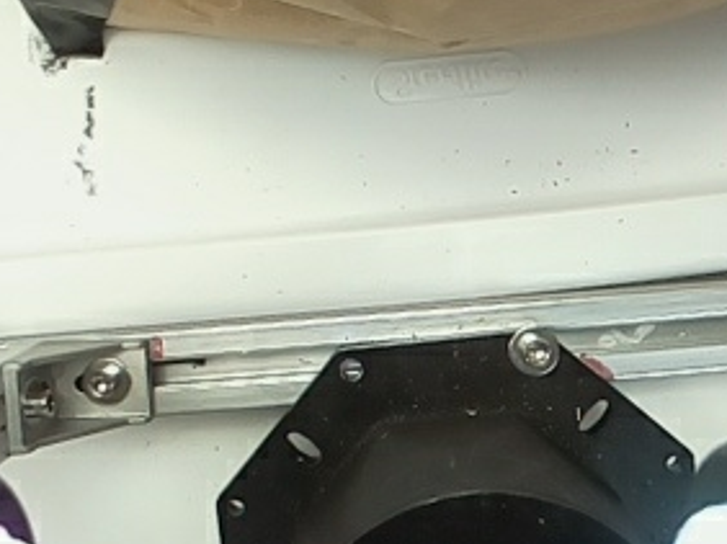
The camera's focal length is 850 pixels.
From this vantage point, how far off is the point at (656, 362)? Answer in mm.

277

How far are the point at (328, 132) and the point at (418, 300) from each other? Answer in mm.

61

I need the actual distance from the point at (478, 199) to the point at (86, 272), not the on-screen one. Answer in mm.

127

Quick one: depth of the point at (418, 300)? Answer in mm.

272

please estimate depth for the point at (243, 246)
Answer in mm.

269

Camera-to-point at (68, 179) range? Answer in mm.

267

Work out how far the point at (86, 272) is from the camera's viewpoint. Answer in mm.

266

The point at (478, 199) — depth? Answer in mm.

274

